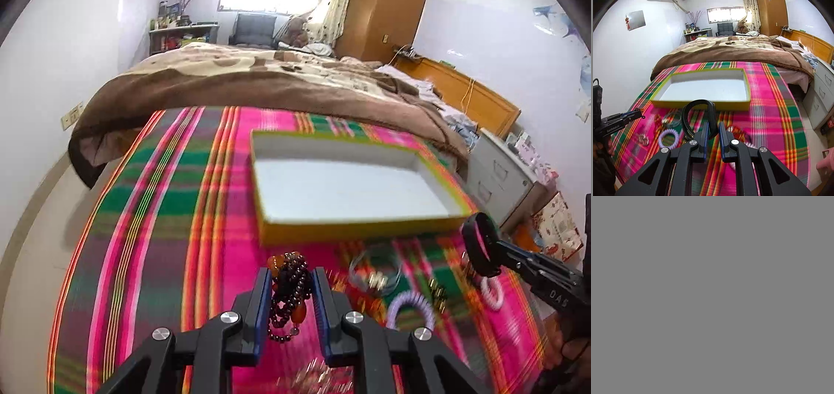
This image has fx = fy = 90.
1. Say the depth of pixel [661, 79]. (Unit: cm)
39.7
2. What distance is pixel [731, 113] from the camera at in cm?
20.2
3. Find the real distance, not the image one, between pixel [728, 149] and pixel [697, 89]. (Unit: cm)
23.7
